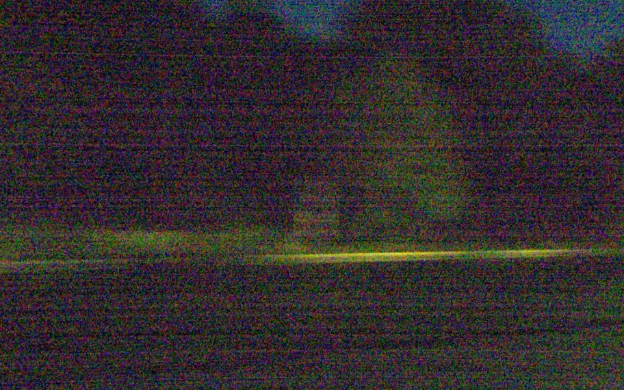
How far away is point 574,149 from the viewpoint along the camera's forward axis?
35.2 meters

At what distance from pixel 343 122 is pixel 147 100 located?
885 cm

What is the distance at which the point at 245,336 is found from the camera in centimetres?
337

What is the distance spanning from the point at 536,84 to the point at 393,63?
873cm

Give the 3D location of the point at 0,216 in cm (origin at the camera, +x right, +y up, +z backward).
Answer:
(-1034, -72, -2381)

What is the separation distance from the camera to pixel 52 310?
3.69 metres

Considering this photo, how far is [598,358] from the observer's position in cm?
397

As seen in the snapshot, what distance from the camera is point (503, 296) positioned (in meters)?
4.33

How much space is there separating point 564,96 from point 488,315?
3877 cm

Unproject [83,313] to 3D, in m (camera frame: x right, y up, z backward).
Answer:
(-1.13, -0.57, -3.48)

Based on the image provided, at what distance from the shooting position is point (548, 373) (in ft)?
12.5

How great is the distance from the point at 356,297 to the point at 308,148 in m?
26.2

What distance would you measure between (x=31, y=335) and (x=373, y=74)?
1107 inches

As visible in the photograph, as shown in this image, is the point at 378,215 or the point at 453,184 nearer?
the point at 378,215

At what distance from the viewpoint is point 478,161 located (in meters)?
36.2

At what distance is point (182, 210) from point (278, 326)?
23.3 m

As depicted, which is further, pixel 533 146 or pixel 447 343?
pixel 533 146

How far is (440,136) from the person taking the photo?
2904 centimetres

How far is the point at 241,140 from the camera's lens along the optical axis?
2929cm

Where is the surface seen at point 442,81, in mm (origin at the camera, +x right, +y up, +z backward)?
(6363, 5290, -32375)

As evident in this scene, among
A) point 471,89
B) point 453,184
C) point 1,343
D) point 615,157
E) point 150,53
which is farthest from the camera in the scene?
point 615,157

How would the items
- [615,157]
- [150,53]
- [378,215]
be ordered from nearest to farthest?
[378,215], [150,53], [615,157]
